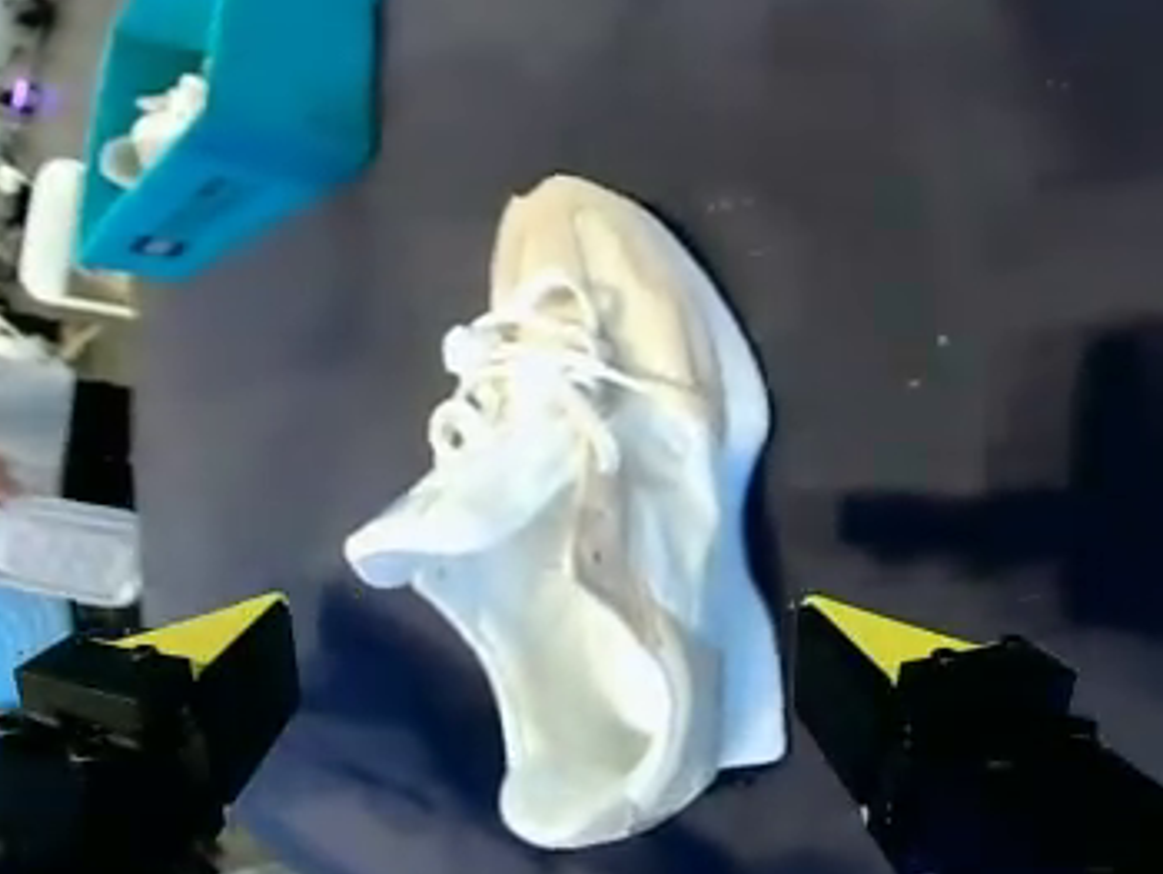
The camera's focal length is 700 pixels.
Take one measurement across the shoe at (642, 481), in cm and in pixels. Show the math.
True size ≈ 15.4 cm
Endpoints: (436, 604), (765, 408)
Apparent size = √((765 - 436)² + (604 - 408)²) = 383 px
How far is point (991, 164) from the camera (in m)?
0.232
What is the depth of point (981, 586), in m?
0.223
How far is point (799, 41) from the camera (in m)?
0.287
